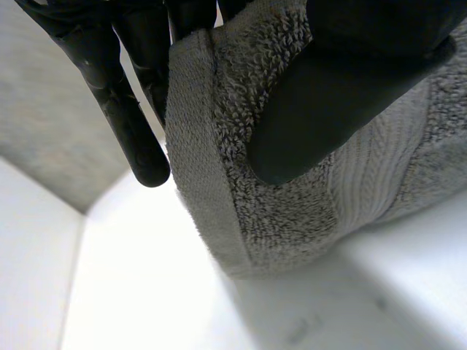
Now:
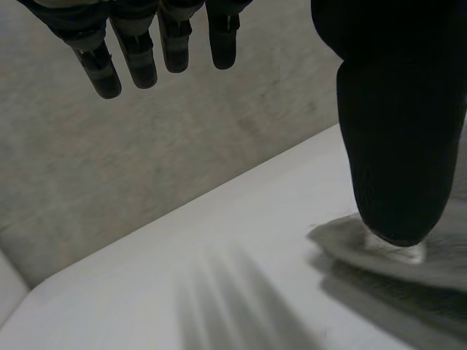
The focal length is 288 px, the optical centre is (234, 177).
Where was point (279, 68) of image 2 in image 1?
out of view
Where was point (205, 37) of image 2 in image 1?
out of view
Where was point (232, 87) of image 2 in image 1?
out of view
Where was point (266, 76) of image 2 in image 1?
out of view
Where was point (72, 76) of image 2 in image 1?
out of view
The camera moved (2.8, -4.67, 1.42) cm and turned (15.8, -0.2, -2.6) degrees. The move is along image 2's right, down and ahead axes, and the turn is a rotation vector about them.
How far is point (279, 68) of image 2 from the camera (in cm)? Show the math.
In image 1: out of view, so can't triangulate
Depth by eye ≈ 70.6 cm
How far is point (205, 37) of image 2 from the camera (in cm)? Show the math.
In image 1: out of view, so can't triangulate
Depth by eye ≈ 64.6 cm
